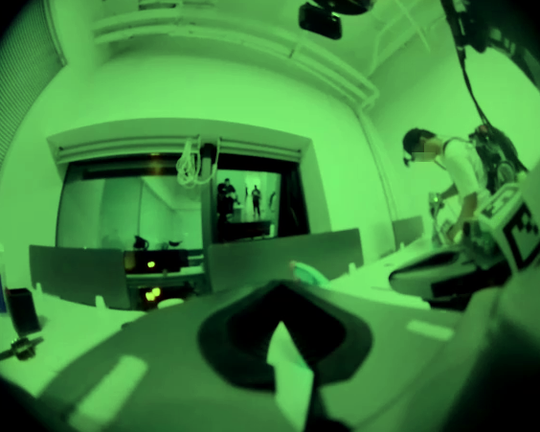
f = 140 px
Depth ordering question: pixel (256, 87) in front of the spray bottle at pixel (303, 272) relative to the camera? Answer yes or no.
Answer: no
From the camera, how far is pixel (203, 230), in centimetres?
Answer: 85.7 cm
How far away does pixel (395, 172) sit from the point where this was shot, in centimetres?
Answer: 148.6 cm
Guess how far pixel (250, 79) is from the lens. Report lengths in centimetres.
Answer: 100.5 cm
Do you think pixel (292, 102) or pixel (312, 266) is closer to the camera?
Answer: pixel (312, 266)
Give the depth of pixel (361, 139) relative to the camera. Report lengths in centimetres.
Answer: 149.0 cm
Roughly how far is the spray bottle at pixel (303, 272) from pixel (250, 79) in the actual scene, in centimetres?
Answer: 157.1 cm
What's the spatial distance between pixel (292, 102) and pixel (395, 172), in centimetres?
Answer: 160.9 cm
